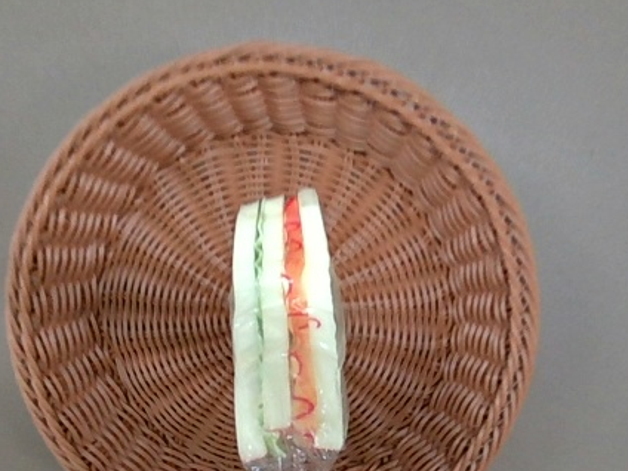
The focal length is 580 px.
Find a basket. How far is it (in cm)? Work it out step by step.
Pixel: (102, 405)
Endpoints: (59, 458), (485, 154)
Apparent span = √((485 − 59)² + (458 − 154)²) = 523 px
Actual span ≈ 29.1 cm
Distance = focal length × actual span / apparent span = 580 × 29.1 / 523 = 32.3 cm
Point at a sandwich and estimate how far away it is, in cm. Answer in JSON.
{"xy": [291, 336], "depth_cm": 26.8}
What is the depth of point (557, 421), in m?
0.375
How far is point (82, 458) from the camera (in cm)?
33.7
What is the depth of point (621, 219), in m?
0.352
